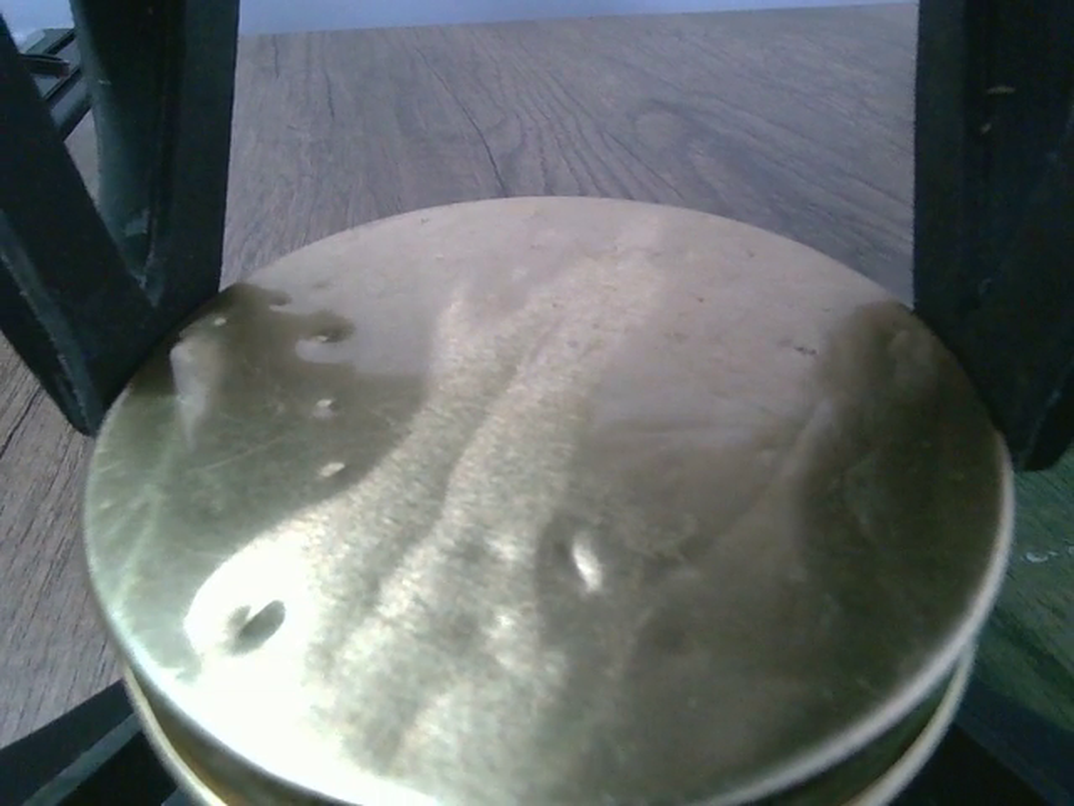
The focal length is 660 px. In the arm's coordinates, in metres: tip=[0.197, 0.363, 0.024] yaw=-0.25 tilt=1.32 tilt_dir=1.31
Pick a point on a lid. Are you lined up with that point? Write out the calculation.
Lid: pixel (537, 504)
Where the gripper would land if it went straight down: (544, 639)
Offset right in the picture ≈ -0.002 m
Offset up in the picture ≈ -0.017 m (measured in the arm's xy plane; from this camera angle, the point appears above the landing spot)
Picture right, in the arm's axes = (cos(yaw), sin(yaw)) = (cos(-0.25), sin(-0.25)) = (0.969, -0.247)
Picture up, in the arm's axes = (-sin(yaw), cos(yaw)) = (0.247, 0.969)
Move = offset right · picture right + offset up · picture up = -0.002 · (0.969, -0.247) + (-0.017) · (0.247, 0.969) = (-0.006, -0.016) m
Target = tip + move = (0.197, 0.363) + (-0.006, -0.016) = (0.191, 0.347) m
Length of the move = √((-0.006)² + (-0.016)²) = 0.017 m
Lined up (within 0.02 m)? 0.017 < 0.02, so yes
